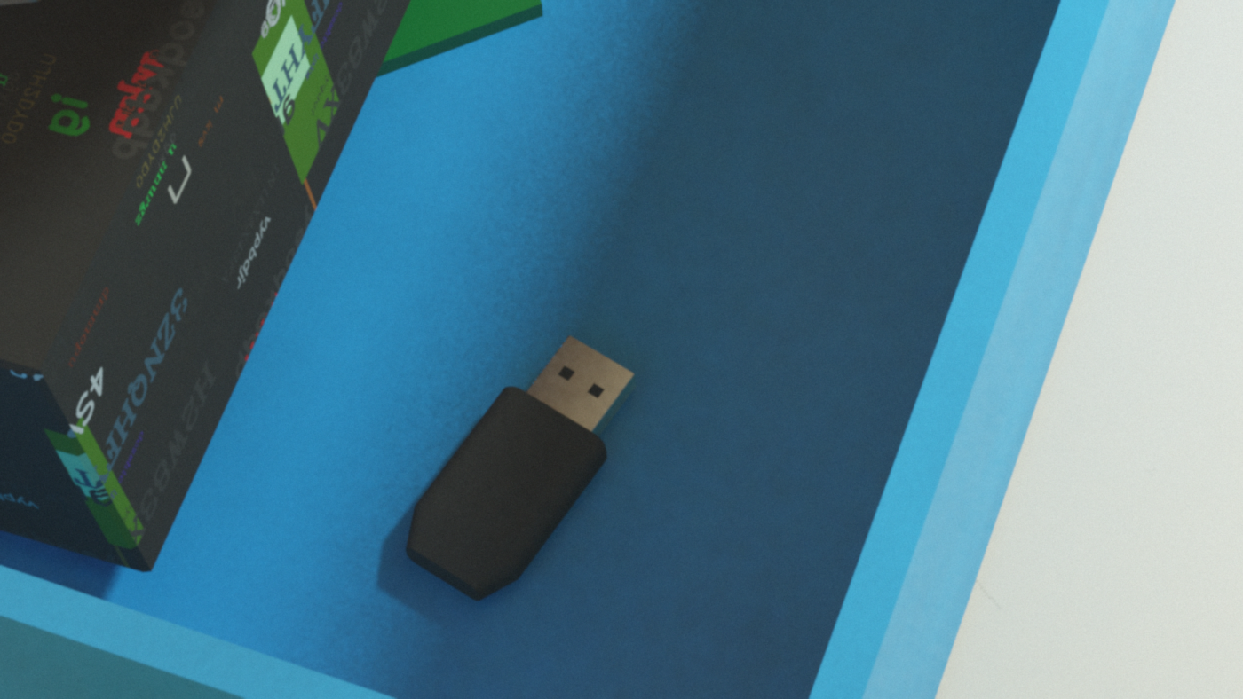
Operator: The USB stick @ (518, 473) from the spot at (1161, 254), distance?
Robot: 10.7 cm
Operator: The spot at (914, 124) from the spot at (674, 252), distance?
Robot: 4.3 cm
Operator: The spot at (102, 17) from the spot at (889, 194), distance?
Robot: 13.1 cm
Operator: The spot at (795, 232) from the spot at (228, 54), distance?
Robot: 10.0 cm
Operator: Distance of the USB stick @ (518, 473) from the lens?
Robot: 52.3 cm
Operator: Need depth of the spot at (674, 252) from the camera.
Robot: 54.7 cm
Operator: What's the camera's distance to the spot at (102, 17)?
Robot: 48.6 cm
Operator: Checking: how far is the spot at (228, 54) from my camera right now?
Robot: 49.3 cm
